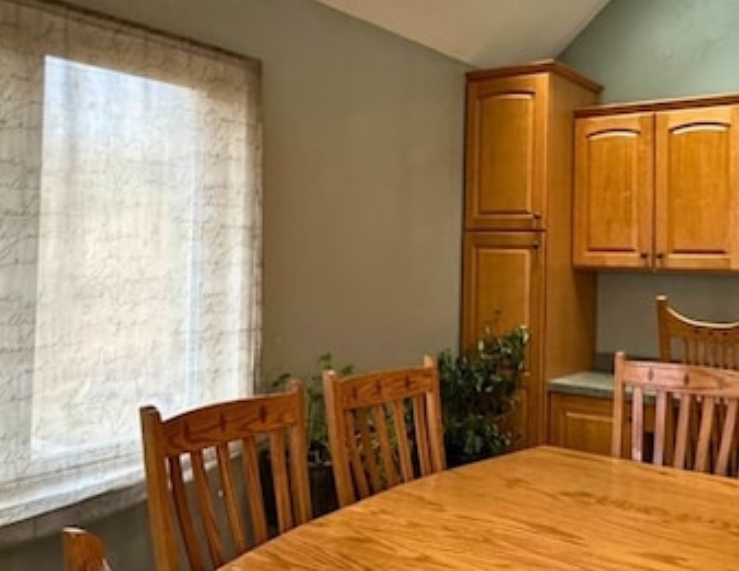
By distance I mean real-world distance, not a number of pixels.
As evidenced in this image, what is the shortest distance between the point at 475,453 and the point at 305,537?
167 centimetres

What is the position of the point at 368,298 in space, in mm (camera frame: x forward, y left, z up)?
(3046, -9, -48)

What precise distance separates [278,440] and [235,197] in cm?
98

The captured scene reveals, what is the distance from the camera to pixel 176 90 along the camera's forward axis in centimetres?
227

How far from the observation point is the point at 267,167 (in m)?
2.60

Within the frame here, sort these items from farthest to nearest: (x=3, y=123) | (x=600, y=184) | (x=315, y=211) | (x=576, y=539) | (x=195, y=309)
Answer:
(x=600, y=184)
(x=315, y=211)
(x=195, y=309)
(x=3, y=123)
(x=576, y=539)

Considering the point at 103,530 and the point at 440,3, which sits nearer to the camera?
the point at 103,530

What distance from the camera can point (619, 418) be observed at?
212 cm

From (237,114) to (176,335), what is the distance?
73 cm

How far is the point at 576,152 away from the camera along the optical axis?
3.39 m

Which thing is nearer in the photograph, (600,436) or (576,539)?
(576,539)

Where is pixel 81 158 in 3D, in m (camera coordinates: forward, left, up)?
(2.07, 0.76, 0.35)

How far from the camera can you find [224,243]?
2408 millimetres

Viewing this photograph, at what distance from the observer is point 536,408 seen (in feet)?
10.7

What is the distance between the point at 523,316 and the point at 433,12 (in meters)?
1.43

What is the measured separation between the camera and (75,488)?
6.90 feet

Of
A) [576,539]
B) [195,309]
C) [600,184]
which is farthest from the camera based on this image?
[600,184]

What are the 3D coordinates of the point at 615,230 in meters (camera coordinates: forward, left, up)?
(3.27, -1.17, 0.26)

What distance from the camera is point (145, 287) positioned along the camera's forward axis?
2.24m

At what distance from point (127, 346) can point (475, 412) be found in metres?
1.62

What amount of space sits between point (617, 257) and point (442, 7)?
1401mm

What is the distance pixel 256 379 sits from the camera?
2530 mm

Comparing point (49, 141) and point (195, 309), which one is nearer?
point (49, 141)
